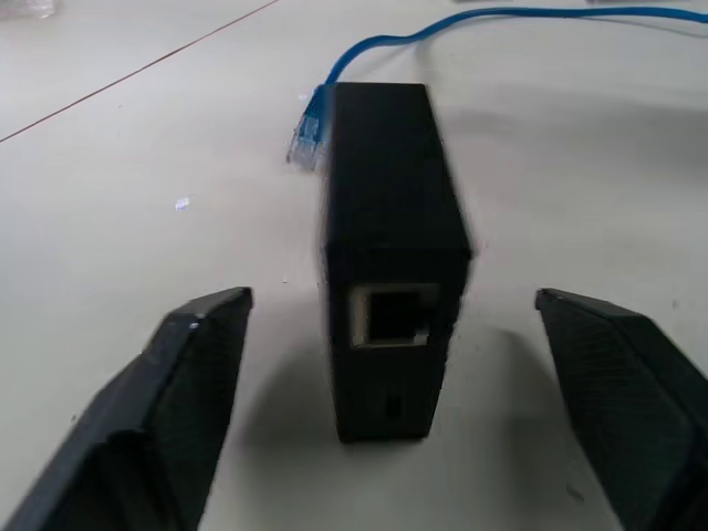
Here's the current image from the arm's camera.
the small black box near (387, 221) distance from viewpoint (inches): 2.5
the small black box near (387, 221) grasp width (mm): 20
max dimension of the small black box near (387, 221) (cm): 7.2
